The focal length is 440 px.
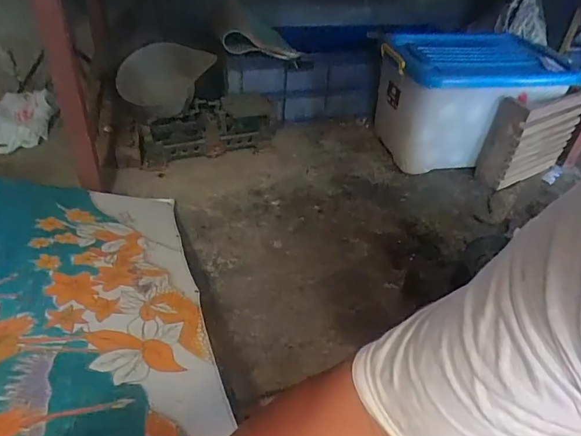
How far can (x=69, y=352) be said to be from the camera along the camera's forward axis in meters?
0.678

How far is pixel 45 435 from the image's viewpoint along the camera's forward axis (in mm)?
555

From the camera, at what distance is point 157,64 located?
1244mm

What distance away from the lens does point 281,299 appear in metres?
1.064

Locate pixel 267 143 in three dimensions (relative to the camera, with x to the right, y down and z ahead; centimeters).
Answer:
(-8.1, -26.4, 156.6)

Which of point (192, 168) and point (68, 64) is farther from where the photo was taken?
point (192, 168)

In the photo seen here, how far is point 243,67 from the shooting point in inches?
58.39

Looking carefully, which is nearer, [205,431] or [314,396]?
[314,396]

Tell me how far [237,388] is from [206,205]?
59.6cm

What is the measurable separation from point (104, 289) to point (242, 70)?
92.4cm

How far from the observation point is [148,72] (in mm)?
1257

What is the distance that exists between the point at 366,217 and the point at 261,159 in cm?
42.4

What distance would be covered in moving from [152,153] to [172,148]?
6.6cm

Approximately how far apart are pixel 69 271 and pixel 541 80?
4.517 feet

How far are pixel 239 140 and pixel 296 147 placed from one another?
21.3 cm

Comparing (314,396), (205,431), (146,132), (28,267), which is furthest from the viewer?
(146,132)

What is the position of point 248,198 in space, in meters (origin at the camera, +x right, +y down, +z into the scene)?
(-0.128, -0.060, 1.341)

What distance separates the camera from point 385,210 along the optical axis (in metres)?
1.365

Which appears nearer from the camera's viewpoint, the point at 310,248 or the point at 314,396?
the point at 314,396

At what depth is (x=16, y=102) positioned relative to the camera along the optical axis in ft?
5.137

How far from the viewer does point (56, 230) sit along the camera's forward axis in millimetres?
963

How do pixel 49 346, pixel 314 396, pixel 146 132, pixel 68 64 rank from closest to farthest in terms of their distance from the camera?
pixel 314 396 < pixel 49 346 < pixel 68 64 < pixel 146 132

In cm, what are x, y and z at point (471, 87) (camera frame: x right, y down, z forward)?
(53.0, -38.3, 129.6)
